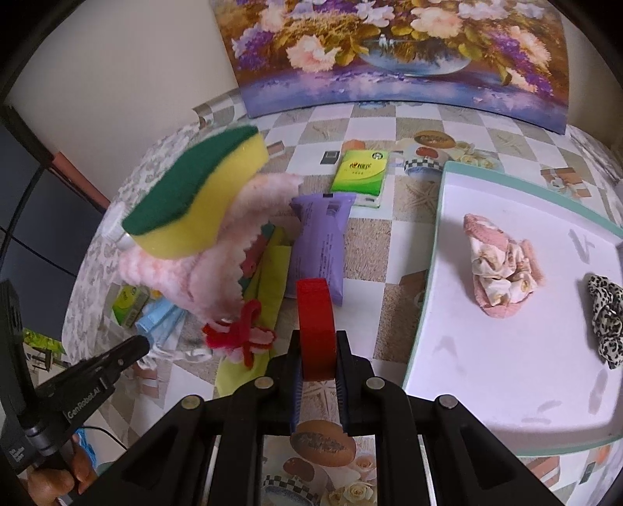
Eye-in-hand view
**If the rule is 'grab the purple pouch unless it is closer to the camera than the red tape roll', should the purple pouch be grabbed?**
Yes.

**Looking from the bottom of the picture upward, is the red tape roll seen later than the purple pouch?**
No.

